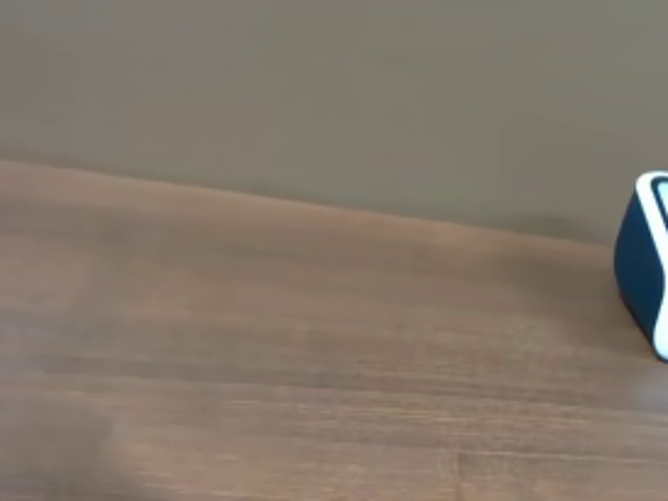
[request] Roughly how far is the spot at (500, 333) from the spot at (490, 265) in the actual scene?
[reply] 95 mm.
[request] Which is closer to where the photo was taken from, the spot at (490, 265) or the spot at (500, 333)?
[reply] The spot at (500, 333).
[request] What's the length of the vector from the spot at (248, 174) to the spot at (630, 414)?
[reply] 344 mm.
